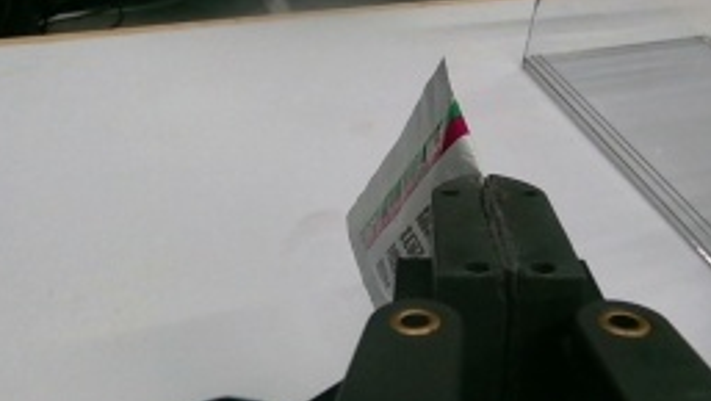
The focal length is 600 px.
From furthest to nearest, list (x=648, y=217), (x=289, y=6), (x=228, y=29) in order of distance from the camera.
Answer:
(x=289, y=6) → (x=228, y=29) → (x=648, y=217)

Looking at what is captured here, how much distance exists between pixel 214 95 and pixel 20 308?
144mm

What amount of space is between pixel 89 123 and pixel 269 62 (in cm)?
10.0

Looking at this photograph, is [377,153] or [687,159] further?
[377,153]

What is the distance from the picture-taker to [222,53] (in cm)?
35.5

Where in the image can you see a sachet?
(419,183)

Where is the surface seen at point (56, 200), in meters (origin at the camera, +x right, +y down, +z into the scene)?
(-0.123, 0.000, 0.265)

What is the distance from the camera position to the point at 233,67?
34.6 centimetres

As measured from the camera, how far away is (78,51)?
1.161 feet

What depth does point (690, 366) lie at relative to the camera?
0.198 ft

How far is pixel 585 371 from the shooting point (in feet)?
0.22

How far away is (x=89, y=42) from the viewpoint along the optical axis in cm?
36.1

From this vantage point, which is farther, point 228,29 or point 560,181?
point 228,29

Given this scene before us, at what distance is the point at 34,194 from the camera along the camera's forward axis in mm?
267

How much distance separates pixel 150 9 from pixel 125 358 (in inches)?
66.56

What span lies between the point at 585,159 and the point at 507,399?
237 millimetres

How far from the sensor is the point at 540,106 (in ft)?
1.07

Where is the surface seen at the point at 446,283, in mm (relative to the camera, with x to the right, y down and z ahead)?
(12, 11, 80)
